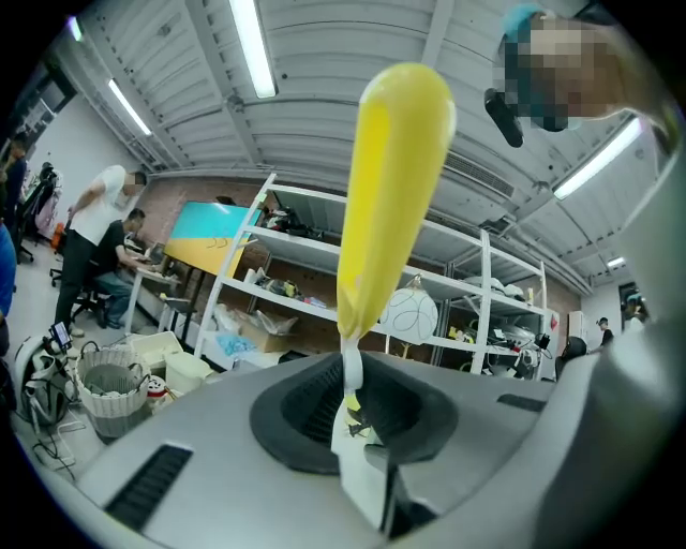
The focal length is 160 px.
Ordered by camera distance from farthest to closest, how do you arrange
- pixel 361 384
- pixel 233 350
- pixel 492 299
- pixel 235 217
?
pixel 235 217 → pixel 492 299 → pixel 233 350 → pixel 361 384

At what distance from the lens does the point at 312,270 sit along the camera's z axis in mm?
1755

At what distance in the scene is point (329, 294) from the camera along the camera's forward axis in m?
1.696

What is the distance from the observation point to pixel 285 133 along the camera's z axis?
5.583 feet

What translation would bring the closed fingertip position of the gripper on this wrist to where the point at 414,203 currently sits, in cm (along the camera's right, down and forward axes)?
(2.2, -8.3, -4.6)

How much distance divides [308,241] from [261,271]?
0.527 m

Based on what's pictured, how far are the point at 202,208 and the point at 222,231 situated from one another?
54.6 centimetres

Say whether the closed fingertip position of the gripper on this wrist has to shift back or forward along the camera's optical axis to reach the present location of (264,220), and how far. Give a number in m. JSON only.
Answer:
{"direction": "forward", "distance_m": 1.091}

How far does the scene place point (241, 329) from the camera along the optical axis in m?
1.104

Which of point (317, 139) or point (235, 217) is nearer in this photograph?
point (235, 217)

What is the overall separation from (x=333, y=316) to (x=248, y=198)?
7.103ft

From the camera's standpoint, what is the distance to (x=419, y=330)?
31.5 centimetres

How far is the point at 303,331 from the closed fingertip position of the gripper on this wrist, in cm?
161.3

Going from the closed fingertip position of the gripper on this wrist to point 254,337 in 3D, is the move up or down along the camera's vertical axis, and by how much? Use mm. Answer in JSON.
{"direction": "down", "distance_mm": 418}

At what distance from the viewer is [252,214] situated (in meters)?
1.190

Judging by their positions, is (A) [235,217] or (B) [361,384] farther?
(A) [235,217]

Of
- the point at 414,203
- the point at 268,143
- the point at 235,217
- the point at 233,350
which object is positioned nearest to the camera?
the point at 414,203

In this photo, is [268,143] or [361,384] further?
[268,143]

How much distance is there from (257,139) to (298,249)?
6.882 ft

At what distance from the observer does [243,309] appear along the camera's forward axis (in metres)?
1.560

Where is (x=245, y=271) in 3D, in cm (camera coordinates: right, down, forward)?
(-116.0, -1.2, 172.2)

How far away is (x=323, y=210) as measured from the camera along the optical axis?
1.463 m

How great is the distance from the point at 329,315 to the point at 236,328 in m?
0.757

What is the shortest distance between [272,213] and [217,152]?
2631mm

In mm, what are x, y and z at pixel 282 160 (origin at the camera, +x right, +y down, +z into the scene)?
(-1002, -1794, 2184)

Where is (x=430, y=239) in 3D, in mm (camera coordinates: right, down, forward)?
(794, -311, 1402)

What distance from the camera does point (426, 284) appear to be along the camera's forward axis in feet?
4.034
